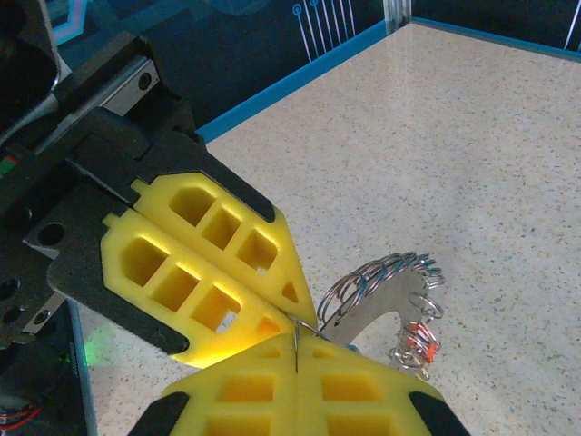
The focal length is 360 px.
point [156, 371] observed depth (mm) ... 345
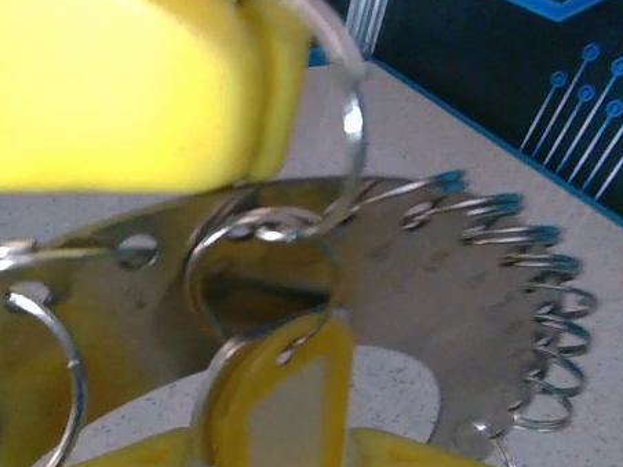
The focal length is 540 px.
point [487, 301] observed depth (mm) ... 118
